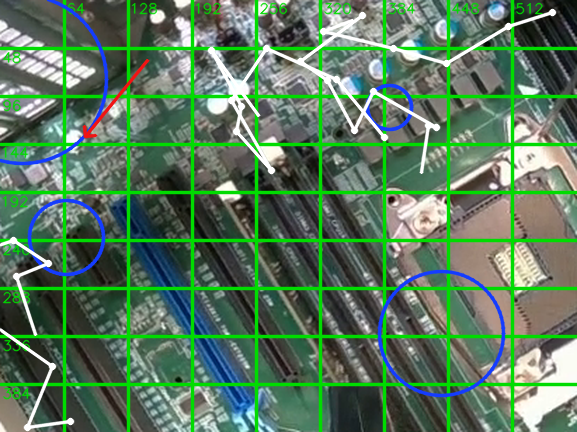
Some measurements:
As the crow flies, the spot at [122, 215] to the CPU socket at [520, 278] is 15.3 centimetres.
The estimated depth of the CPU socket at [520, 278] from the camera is 21.1 centimetres.
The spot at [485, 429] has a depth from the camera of 21.3 centimetres.
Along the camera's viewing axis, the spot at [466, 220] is 20.9 centimetres out.
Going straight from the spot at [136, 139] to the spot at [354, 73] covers 8.8 centimetres.
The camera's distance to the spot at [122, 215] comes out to 20.6 centimetres.
